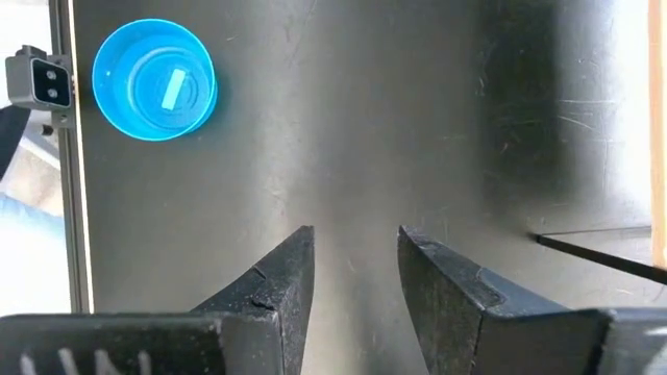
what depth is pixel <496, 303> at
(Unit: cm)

6.2 cm

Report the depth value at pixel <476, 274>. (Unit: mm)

74 mm

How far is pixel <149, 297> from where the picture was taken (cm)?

38.4 cm

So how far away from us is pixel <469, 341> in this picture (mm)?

66 mm

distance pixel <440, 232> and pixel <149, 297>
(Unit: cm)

33.8 cm

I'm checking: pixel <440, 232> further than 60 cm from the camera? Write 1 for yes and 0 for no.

0

